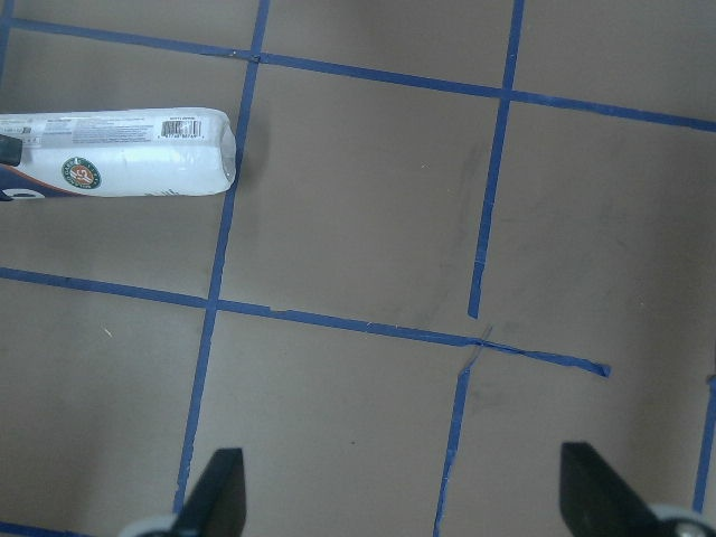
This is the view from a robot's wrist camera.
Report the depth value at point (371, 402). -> 19.3 inches.
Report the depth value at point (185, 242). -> 19.4 inches.
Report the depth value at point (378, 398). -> 19.3 inches.
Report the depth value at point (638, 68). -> 19.5 inches.
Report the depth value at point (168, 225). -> 19.4 inches.
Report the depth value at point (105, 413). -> 19.3 inches.
